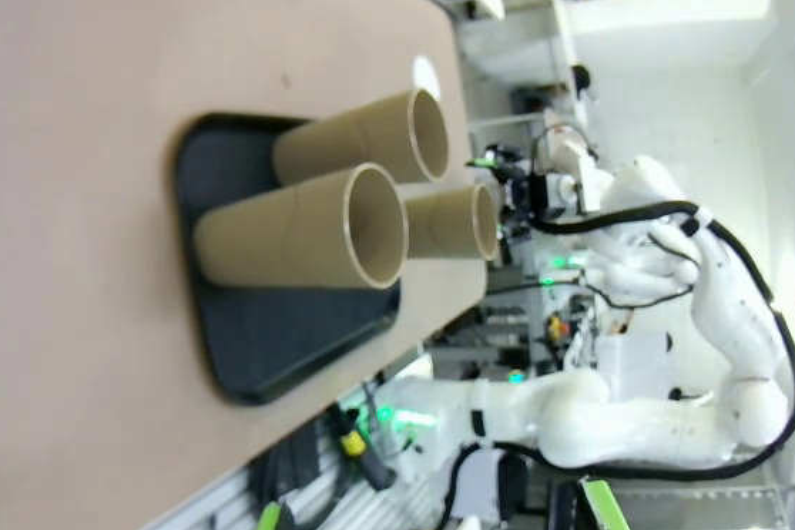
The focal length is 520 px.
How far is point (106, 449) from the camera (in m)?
0.323
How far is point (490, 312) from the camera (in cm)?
280.3
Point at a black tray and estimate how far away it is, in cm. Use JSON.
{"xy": [269, 335], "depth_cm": 48.5}
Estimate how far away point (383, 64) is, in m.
0.700
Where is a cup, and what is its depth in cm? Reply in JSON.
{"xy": [326, 231], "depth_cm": 32.3}
